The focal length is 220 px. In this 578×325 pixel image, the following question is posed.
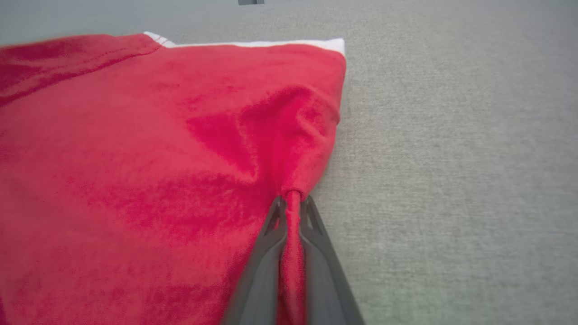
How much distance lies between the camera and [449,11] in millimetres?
204

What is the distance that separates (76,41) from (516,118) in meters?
0.322

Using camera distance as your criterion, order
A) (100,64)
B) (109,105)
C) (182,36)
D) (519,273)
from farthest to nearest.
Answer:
(182,36) > (100,64) > (109,105) > (519,273)

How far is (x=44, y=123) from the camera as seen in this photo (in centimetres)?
14.3

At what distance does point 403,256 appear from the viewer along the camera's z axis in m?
0.089

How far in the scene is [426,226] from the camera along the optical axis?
94 mm

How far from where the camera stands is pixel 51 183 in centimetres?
11.7

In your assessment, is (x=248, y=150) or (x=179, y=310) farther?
(x=248, y=150)

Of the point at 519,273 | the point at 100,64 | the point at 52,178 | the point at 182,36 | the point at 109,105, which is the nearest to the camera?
the point at 519,273

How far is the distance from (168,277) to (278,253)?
2.06 inches

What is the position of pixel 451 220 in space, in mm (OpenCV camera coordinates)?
(70, 17, 95)

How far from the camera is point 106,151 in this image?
12.5cm

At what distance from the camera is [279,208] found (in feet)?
0.294

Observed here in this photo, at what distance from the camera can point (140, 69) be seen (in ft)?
0.565

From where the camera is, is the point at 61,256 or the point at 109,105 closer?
the point at 61,256

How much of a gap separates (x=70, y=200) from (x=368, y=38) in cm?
22.9

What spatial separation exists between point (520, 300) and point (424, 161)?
0.066 m

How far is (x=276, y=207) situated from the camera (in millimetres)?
89

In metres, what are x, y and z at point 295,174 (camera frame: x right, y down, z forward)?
(0.003, -0.003, 0.099)

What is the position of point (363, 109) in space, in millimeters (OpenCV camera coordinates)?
(45, -43, 132)

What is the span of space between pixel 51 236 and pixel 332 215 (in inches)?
5.25

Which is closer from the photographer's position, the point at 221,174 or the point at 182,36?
the point at 221,174

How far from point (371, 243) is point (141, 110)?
15.8cm
